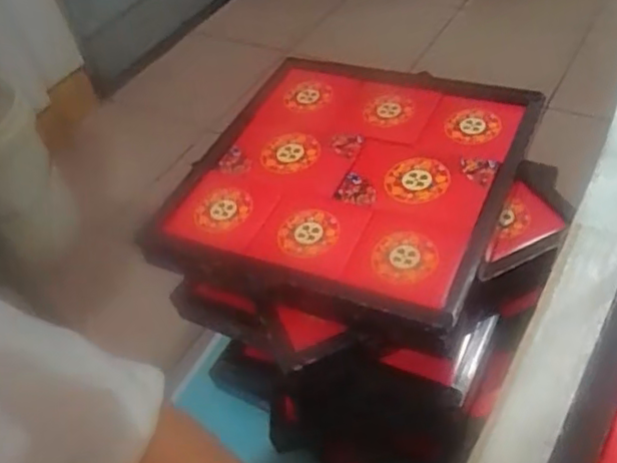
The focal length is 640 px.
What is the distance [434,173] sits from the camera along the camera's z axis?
0.85m

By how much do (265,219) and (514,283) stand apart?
328 mm

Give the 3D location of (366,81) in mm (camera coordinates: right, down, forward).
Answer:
(99, -255, 1071)

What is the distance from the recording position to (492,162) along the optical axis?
84.9 cm

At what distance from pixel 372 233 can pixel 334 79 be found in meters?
0.36

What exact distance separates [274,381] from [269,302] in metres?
0.16

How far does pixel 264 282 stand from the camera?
2.543ft

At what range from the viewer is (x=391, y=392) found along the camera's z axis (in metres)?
0.81

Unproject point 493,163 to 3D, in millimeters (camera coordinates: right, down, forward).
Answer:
(251, -92, 850)

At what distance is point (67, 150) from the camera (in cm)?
172.5

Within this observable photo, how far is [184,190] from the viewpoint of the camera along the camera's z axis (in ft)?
3.01

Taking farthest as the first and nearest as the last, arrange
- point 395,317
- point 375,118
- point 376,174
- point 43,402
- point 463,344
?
point 375,118 → point 376,174 → point 463,344 → point 395,317 → point 43,402

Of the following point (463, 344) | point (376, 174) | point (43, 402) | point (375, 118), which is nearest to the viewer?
point (43, 402)

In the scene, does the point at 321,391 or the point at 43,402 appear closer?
the point at 43,402

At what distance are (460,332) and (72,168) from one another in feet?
4.16

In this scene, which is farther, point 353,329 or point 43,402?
point 353,329

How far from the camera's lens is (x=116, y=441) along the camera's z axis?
0.938 feet

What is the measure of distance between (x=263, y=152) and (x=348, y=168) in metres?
0.13

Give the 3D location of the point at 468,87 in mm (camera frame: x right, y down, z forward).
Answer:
(254, -228, 988)

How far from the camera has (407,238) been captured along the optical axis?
0.78 meters

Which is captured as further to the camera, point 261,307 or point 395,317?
point 261,307

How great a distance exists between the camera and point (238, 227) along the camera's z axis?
86.2cm

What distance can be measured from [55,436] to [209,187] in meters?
0.66
